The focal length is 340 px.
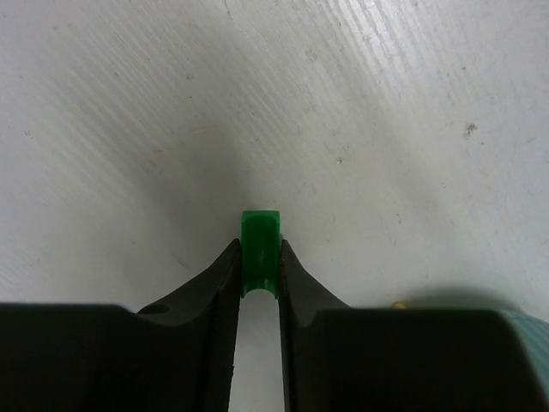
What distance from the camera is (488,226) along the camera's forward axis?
6.04 inches

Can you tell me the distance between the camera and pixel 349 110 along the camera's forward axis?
12.7 centimetres

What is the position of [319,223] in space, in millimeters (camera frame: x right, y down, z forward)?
(20, 5, 148)

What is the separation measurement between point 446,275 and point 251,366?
0.372 ft

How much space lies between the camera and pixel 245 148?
131 mm

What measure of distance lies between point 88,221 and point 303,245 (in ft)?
0.304

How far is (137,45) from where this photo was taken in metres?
0.113

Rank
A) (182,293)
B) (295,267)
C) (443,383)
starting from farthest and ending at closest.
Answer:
(295,267) > (182,293) > (443,383)

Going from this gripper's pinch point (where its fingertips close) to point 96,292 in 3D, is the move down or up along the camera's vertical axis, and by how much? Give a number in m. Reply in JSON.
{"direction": "down", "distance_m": 0.022}

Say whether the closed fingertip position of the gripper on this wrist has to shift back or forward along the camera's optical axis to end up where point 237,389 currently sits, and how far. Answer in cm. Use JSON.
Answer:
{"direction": "forward", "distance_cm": 4.4}

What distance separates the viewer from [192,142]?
129mm

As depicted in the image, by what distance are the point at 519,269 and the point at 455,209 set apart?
55mm

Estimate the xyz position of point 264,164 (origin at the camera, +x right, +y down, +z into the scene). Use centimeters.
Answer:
(-0.4, -1.9, 13.4)

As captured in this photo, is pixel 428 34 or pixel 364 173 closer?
pixel 428 34

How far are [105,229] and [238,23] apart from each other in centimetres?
9.8

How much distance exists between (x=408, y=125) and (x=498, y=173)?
4.8cm

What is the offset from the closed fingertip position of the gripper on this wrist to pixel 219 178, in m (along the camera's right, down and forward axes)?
(-0.016, -0.030, -0.014)

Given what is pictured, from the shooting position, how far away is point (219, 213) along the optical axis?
0.143 m

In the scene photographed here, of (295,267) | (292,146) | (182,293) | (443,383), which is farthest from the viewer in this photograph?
(292,146)

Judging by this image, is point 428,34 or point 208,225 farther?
point 208,225

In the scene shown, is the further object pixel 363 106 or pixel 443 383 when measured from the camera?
pixel 363 106

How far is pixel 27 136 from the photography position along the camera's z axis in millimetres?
124

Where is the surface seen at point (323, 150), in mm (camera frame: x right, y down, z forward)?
(19, -24, 133)

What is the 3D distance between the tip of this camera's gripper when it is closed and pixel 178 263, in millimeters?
38

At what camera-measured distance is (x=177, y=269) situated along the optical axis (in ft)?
0.506

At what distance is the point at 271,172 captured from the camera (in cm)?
13.6

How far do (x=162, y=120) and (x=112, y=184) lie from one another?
0.112 feet
